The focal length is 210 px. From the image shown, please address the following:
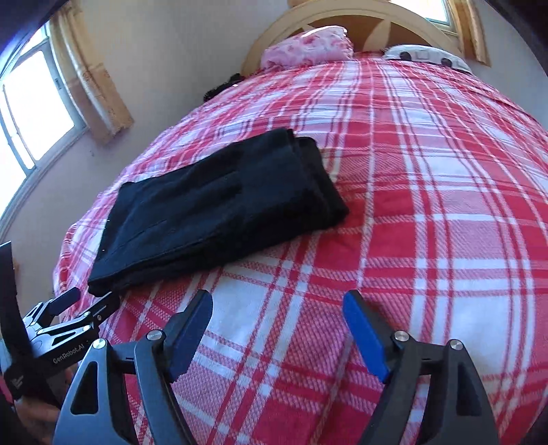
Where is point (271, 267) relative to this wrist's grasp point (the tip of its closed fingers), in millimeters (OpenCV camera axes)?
(-4, -14, 22)

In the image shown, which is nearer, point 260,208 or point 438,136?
point 260,208

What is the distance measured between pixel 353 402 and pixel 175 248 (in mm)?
160

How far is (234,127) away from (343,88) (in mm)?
285

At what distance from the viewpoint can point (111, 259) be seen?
6.93 inches

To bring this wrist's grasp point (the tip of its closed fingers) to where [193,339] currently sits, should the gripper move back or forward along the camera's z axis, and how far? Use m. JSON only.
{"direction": "back", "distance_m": 0.046}

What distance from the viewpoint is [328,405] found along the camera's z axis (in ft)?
0.28

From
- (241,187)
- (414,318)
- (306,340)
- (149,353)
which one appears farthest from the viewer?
(241,187)

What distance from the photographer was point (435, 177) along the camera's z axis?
144mm

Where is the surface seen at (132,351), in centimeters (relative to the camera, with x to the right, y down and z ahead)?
(-5.8, 4.7, 6.1)

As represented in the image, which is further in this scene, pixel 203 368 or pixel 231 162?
pixel 231 162

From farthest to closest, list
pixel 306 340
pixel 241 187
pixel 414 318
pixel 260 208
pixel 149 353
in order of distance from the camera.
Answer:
1. pixel 241 187
2. pixel 260 208
3. pixel 306 340
4. pixel 414 318
5. pixel 149 353

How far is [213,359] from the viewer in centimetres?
11.6

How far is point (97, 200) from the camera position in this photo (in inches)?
17.30

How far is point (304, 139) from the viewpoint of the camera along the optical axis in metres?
0.21

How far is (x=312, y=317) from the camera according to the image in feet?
0.40

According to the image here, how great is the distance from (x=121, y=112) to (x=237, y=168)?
1.43 metres

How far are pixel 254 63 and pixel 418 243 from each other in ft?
6.17

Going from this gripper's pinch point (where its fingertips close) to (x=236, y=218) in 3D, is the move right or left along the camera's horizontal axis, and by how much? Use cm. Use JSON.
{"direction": "left", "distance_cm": 3.0}

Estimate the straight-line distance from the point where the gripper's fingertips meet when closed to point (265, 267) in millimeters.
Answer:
28

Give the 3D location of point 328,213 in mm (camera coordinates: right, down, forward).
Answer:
(37, -16, 146)

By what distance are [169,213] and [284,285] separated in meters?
0.13

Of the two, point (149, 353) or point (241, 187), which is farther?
point (241, 187)

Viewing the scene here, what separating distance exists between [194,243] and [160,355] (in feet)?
0.32

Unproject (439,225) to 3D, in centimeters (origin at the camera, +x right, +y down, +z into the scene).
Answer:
(11.1, -0.7, 11.2)

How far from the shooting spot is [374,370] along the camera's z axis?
65 mm

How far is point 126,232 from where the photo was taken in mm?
192
